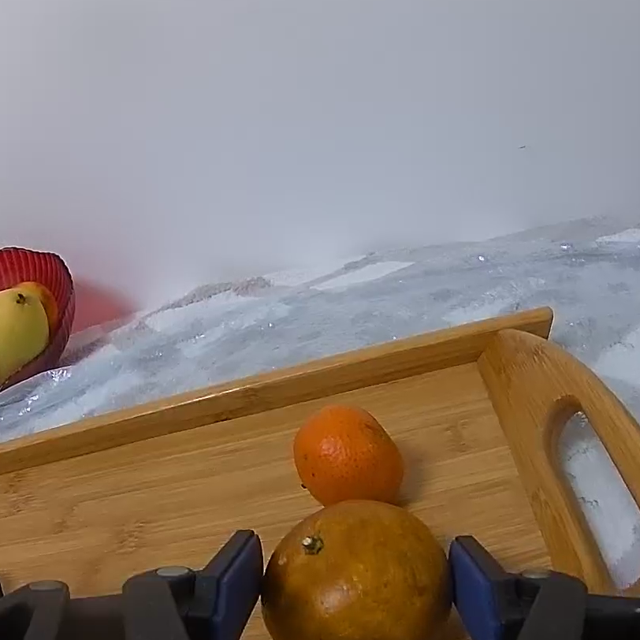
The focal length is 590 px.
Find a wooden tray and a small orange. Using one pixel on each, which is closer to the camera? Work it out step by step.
Wooden tray: at (91, 503), depth ≈ 26.5 cm
Small orange: at (344, 452), depth ≈ 19.5 cm
Comparison: 19.5 < 26.5
Answer: small orange
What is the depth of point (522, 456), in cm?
21.3
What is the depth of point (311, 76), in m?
0.500
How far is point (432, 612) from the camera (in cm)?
12.4
